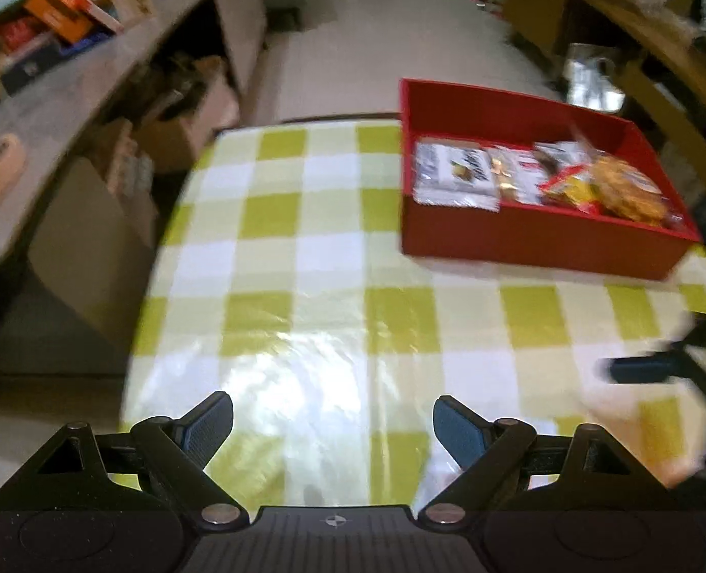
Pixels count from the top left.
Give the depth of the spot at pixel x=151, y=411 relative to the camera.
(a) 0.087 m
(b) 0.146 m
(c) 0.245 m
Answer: (c)
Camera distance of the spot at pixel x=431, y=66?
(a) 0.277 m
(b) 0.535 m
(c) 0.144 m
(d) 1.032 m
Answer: (d)
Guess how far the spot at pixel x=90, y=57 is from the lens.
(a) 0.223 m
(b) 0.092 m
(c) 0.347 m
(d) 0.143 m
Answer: (c)
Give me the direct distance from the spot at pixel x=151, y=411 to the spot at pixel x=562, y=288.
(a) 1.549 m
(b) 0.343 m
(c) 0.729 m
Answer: (b)
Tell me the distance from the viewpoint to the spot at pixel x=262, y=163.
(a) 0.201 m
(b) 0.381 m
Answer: (b)
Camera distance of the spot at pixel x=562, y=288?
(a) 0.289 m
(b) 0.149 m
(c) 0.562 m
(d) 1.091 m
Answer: (a)
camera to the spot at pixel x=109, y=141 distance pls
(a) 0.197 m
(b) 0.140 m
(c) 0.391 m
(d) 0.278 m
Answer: (c)
